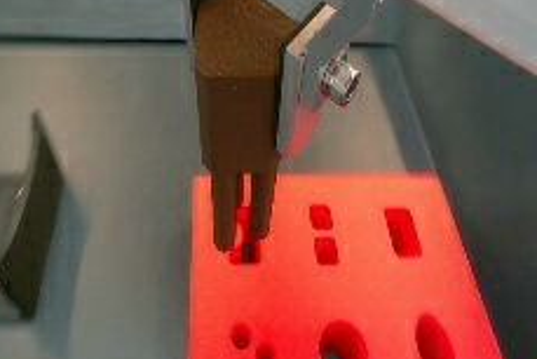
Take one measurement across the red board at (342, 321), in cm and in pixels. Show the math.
Real span ≈ 22.6 cm
Opposite edges: (191, 321), (486, 321)
Span in pixels = 486 − 191 = 295 px
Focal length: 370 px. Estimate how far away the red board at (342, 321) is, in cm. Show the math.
Depth = focal length × real span ÷ span in pixels = 370 × 22.6 ÷ 295 = 28.3 cm
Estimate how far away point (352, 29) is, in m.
0.103
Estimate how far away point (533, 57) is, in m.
0.061
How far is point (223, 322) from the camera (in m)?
0.273
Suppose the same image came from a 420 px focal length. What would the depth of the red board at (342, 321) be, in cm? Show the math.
Depth = focal length × real span ÷ span in pixels = 420 × 22.6 ÷ 295 = 32.2 cm
